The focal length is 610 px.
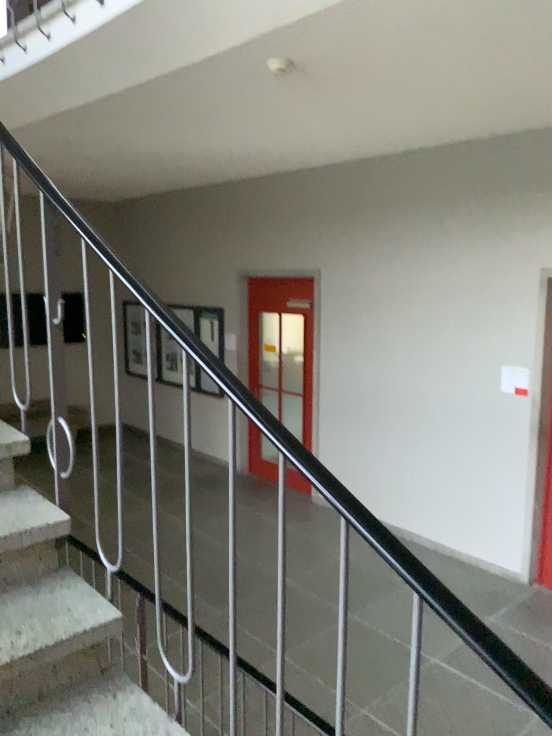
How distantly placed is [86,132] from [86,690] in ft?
12.4

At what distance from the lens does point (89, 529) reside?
1.76 metres

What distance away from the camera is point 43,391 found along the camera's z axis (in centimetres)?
197

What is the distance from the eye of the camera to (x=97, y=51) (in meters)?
3.15

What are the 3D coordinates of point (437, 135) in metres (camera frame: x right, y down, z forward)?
(1.22, -1.69, 4.61)

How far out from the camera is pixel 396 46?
2758 mm

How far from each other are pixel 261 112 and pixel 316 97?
431mm

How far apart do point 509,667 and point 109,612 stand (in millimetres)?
1061

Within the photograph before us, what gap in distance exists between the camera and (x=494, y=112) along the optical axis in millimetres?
3857

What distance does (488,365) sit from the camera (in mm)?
4852

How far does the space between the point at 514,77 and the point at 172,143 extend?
254 centimetres

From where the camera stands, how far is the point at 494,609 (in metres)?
4.70

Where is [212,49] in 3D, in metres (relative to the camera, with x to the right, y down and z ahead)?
(-0.28, -1.42, 2.80)

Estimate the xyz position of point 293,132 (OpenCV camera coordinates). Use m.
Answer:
(0.13, -1.63, 4.39)

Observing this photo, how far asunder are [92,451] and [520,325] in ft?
12.4

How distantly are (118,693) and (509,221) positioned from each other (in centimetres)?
425

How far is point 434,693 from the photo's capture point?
138 inches

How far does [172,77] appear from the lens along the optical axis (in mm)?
3166
